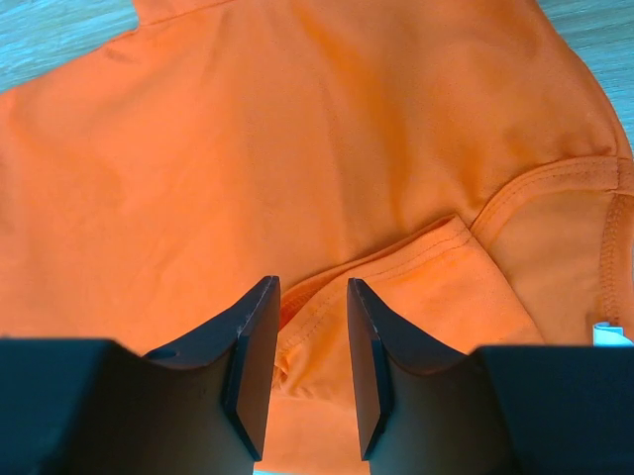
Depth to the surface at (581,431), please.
3.0 centimeters or so.
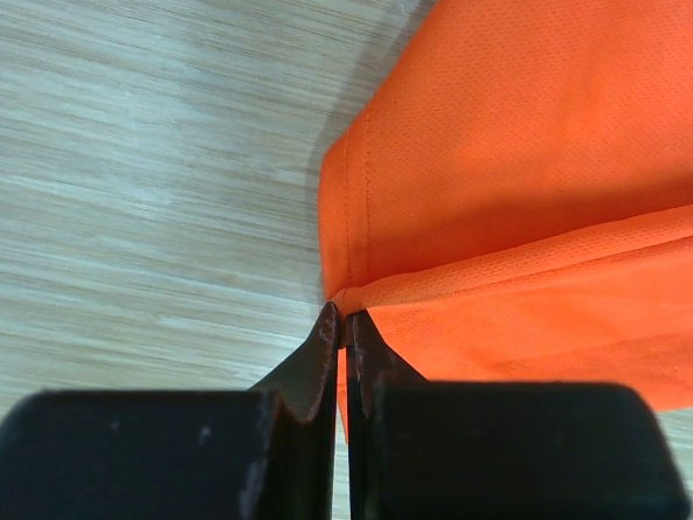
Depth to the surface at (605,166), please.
15.4 centimeters or so.
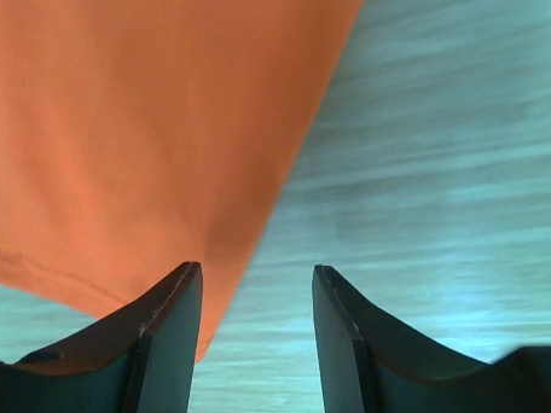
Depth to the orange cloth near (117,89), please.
14.7 centimeters or so.
